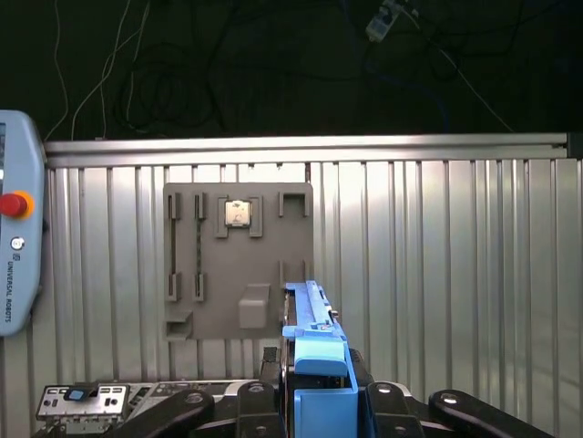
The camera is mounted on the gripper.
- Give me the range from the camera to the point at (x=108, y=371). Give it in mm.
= 507
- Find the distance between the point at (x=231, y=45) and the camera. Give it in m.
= 1.339
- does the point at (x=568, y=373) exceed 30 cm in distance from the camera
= yes
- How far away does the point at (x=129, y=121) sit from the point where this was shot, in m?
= 1.338
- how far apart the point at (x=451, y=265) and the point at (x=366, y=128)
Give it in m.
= 0.941
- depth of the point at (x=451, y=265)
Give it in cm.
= 52.0
